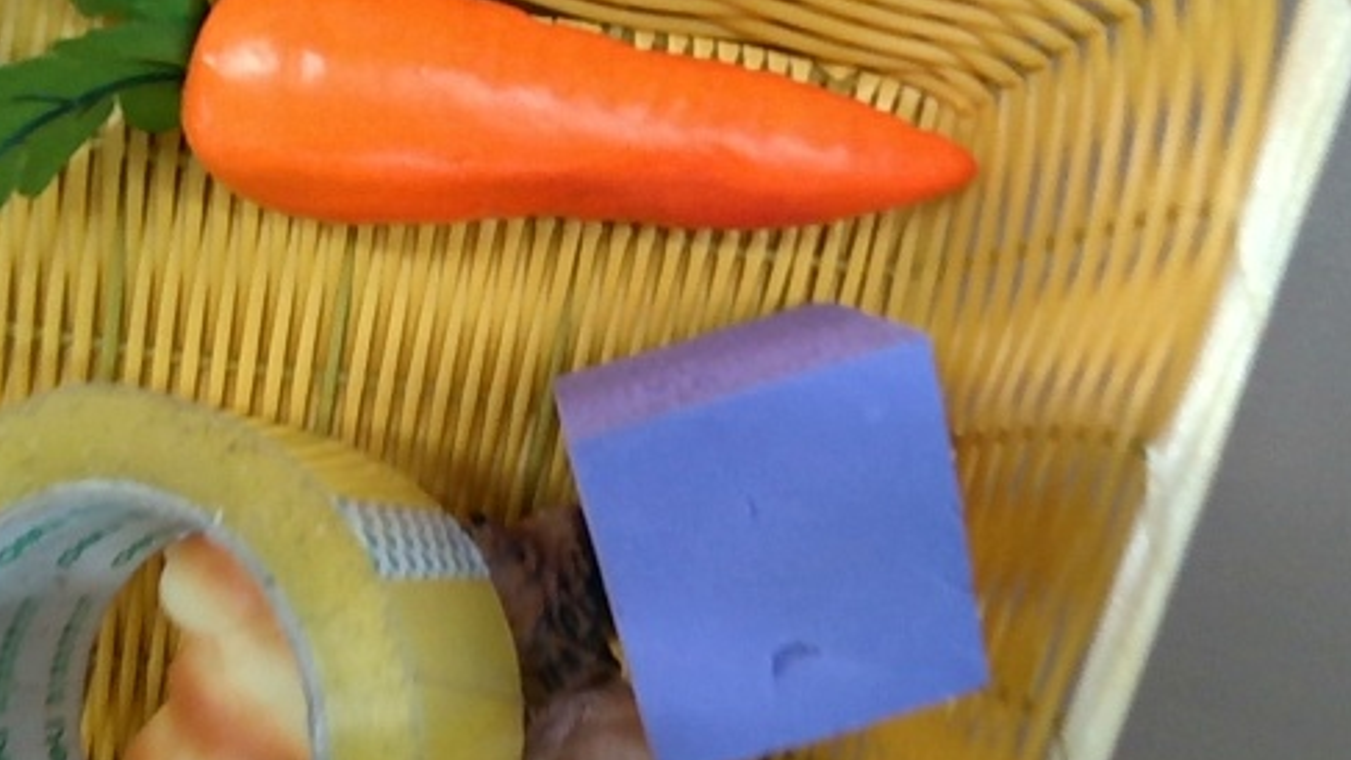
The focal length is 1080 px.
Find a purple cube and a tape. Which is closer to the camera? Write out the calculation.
Purple cube: pixel (775, 539), depth ≈ 17.2 cm
Tape: pixel (162, 730), depth ≈ 21.5 cm
Comparison: 17.2 < 21.5
Closer to the camera: purple cube
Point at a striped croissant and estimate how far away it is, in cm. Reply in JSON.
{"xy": [220, 730], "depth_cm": 20.6}
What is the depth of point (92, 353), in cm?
21.7
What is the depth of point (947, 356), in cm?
21.7
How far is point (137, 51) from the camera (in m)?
0.172
